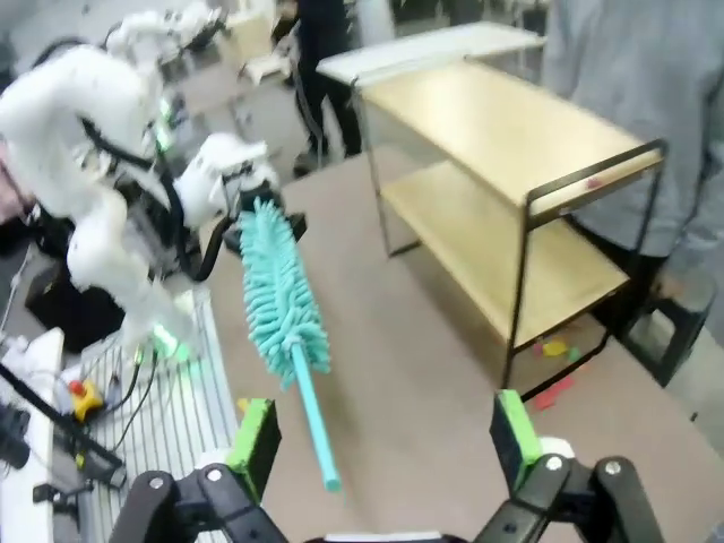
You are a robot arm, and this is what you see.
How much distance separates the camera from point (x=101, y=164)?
I'd estimate 1975 millimeters.
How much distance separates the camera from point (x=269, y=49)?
I'd estimate 1998 millimeters.
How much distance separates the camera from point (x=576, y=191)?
I'd estimate 323 millimeters.
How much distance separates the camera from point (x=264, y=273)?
I'd estimate 470 millimeters.
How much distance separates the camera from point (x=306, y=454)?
I'd estimate 565 millimeters.
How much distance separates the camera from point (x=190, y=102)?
I'd estimate 2043 millimeters.
